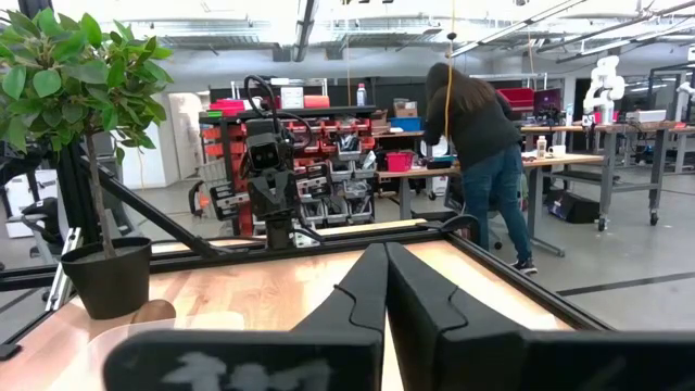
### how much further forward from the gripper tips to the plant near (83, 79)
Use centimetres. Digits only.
31.1

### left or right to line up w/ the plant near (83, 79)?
left

